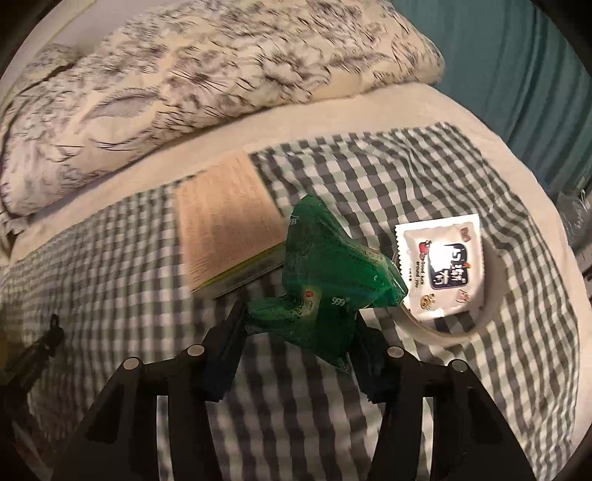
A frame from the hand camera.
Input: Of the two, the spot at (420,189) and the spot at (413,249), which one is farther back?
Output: The spot at (420,189).
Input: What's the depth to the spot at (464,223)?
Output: Roughly 12.0cm.
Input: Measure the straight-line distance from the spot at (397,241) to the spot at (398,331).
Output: Roughly 5.8cm.
